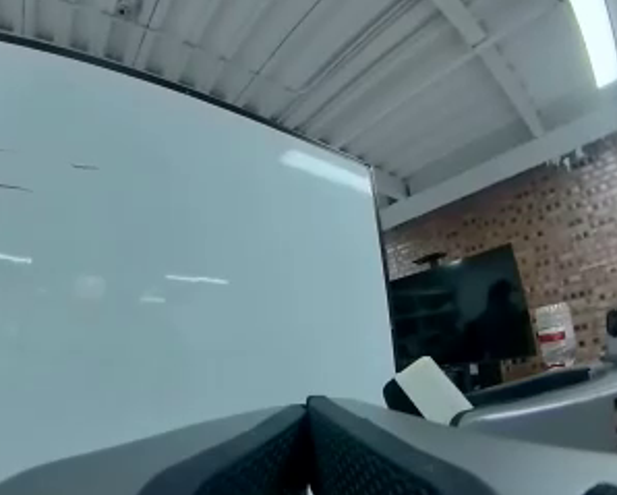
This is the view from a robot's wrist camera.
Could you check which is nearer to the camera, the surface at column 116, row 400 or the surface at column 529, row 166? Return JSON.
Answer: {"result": "surface at column 116, row 400"}
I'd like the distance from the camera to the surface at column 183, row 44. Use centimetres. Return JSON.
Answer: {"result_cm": 151}
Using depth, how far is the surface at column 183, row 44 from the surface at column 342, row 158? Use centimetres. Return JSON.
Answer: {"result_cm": 137}
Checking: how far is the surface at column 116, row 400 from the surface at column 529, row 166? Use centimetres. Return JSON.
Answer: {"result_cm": 303}
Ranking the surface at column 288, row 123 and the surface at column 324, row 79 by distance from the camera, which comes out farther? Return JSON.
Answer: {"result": "surface at column 288, row 123"}
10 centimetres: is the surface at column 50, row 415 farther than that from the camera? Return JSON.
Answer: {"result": true}
